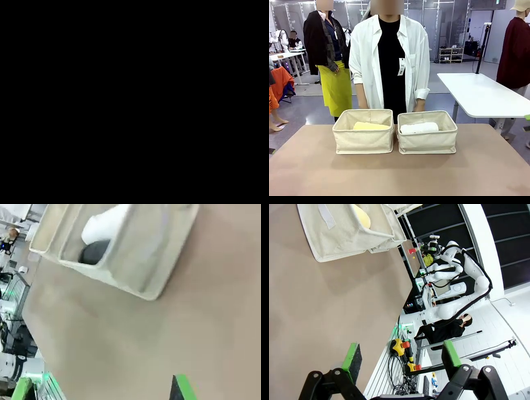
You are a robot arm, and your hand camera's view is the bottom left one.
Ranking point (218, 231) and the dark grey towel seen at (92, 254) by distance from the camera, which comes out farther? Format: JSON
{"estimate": "dark grey towel seen at (92, 254)"}
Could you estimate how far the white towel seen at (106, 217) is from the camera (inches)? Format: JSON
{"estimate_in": 21.2}
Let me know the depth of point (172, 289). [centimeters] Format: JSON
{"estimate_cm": 42.8}
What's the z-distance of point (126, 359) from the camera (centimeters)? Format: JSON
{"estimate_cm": 46.1}
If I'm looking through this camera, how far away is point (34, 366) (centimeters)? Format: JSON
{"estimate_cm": 105.0}
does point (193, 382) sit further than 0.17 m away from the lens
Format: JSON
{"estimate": true}
